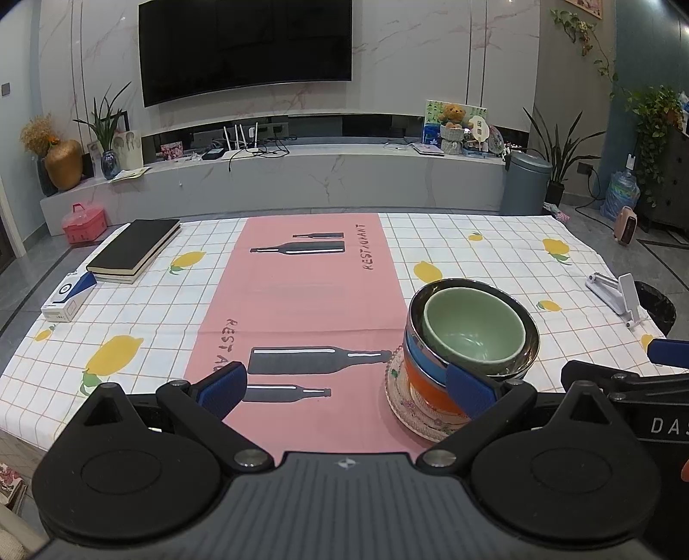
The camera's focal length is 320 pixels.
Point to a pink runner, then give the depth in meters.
<302, 302>, 0.5 meters

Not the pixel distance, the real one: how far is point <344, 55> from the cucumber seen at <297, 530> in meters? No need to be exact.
Not in frame.

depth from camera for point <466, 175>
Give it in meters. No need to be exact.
1.6 meters.

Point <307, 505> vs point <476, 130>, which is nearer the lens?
Point <307, 505>.

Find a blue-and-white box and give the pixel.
<69, 295>

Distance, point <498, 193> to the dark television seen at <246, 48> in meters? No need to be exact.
1.6 meters.

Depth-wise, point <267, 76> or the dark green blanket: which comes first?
No dark green blanket in this image.

